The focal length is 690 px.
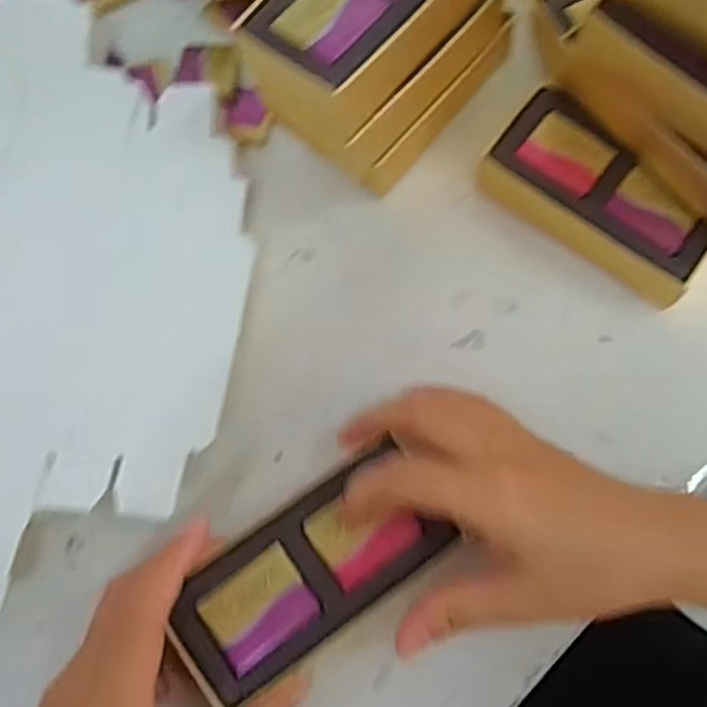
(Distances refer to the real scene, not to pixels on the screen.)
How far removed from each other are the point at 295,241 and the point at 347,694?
0.691 ft

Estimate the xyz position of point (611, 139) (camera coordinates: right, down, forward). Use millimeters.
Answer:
(125, -104, 316)

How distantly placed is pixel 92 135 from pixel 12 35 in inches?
2.47

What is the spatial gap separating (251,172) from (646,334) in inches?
8.60

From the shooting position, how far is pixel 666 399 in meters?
0.314

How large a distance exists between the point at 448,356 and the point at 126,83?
0.207m

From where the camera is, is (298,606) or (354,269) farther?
(354,269)

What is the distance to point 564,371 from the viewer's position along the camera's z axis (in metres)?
0.323

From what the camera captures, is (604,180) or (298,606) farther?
(604,180)

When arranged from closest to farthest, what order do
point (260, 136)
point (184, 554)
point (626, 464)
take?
point (184, 554) < point (626, 464) < point (260, 136)

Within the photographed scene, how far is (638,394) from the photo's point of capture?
1.038 ft

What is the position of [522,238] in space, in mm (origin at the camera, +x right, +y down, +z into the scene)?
(87, -59, 341)

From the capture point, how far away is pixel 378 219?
35.5 cm

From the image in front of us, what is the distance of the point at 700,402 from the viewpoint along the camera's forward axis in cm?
31.1

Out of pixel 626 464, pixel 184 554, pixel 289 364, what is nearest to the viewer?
pixel 184 554

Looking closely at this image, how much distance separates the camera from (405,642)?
0.262m

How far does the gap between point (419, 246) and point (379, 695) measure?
8.17 inches

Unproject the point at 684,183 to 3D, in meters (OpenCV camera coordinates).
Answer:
(0.153, -0.079, 0.297)

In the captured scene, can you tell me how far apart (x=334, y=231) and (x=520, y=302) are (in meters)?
0.102

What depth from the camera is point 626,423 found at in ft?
1.025

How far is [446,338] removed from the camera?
0.337 m

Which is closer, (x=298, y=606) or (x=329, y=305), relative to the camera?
(x=298, y=606)

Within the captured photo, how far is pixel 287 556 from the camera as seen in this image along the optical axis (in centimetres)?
28.6
